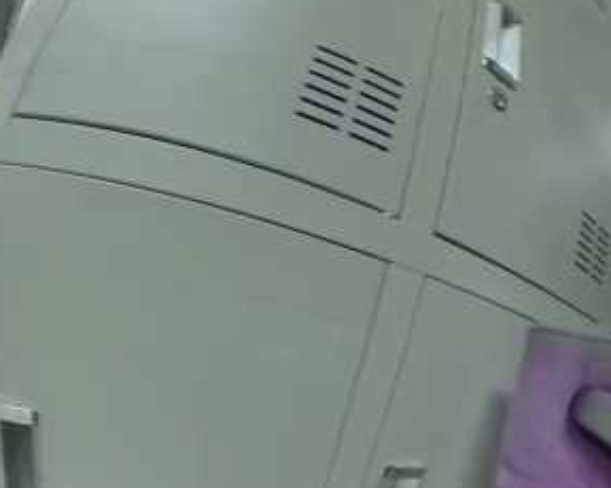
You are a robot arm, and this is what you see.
- What's the z-distance of the spot at (94, 122) from the camera?
- 178 millimetres
- Straight-line distance, the cloth @ (561, 429) to the spot at (601, 406)?
- 30 millimetres
- Of the two, the cloth @ (561, 429) and the spot at (559, 109), which one is farther back?
- the spot at (559, 109)
- I need the actual distance from the spot at (595, 266) to the spot at (452, 480), not the on-screen one.
- 272 millimetres
- Hey, which is nearer the camera, the spot at (552, 325) or the spot at (452, 480)?
- the spot at (452, 480)
